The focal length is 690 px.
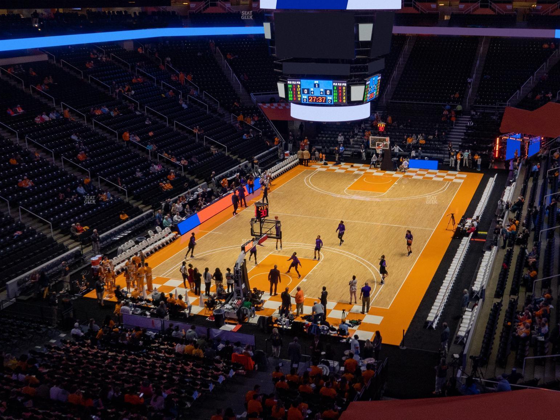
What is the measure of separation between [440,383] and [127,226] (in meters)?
16.7

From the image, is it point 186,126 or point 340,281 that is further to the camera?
point 186,126

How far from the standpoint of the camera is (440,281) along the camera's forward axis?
2430 cm

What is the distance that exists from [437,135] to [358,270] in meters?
19.6

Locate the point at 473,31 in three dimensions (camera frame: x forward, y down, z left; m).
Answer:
(45.19, -11.91, -12.90)

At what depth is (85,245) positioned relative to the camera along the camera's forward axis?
91.6ft

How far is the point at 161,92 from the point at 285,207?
14.1 meters

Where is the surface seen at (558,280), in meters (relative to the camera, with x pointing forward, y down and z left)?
(21.13, 2.22, -8.76)

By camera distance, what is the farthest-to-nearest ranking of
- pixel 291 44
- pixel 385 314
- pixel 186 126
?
1. pixel 186 126
2. pixel 291 44
3. pixel 385 314

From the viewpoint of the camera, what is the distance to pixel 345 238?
2900 cm

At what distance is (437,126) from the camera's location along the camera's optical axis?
43627mm

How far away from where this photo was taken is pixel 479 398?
434 inches

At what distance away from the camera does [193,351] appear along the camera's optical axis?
740 inches

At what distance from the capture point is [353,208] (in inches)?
1312

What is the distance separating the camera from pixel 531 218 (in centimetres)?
2750

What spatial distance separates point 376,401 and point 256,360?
20.9 feet

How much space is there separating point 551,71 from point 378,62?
2198 centimetres

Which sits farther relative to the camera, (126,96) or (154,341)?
(126,96)

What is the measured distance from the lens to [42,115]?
3502 centimetres

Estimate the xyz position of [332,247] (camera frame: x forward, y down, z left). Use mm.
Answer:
(27950, 1538, -2130)

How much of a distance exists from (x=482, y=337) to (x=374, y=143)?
965 inches

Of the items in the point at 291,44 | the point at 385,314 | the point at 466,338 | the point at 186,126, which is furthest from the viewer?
the point at 186,126

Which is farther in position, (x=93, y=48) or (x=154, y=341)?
(x=93, y=48)
